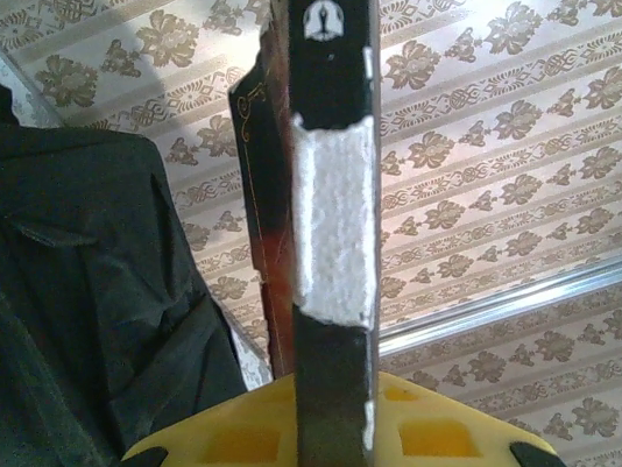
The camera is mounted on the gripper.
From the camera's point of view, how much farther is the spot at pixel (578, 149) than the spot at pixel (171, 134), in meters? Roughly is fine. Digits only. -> 0.09
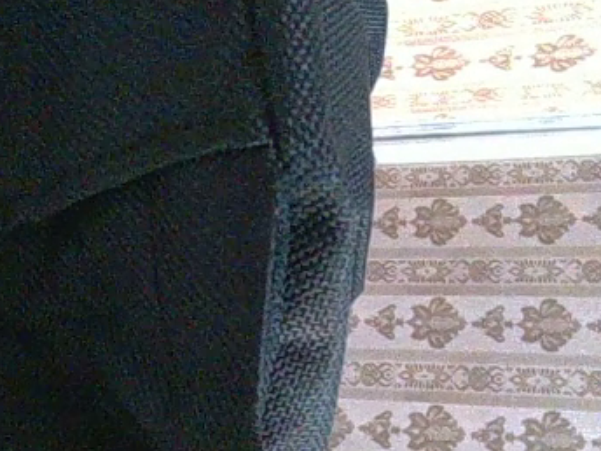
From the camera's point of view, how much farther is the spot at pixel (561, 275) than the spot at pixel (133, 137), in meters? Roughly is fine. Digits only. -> 0.80
